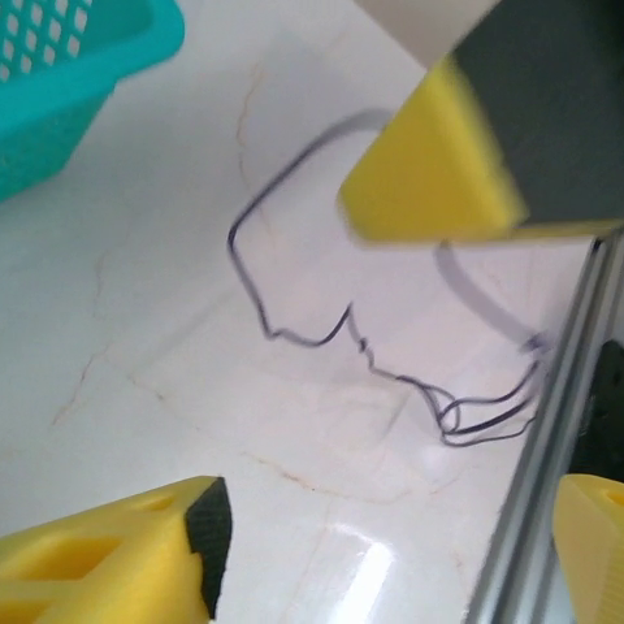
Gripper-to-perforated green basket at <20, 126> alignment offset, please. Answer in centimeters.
In the wrist camera view, aligning the jaws with the perforated green basket at <20, 126> takes a move of 11.7 cm to the left and 5.5 cm up.
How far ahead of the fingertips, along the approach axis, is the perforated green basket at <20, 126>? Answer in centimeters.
The forward distance from the fingertips along the gripper's axis to the perforated green basket at <20, 126> is 9.9 cm.
